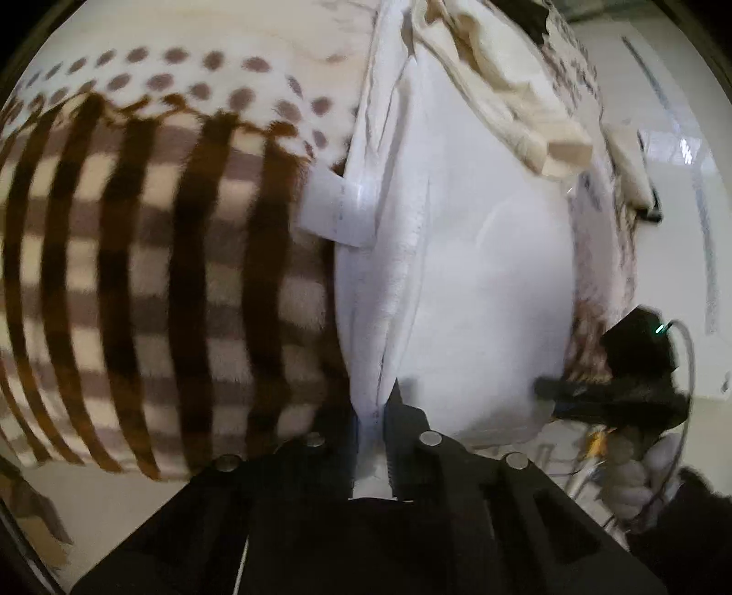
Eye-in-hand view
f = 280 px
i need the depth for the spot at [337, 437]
about 8.4 centimetres
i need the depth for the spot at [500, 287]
about 16.7 centimetres
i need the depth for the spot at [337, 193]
about 10.9 centimetres
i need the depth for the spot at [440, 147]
about 13.8 centimetres
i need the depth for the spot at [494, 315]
about 16.5 centimetres
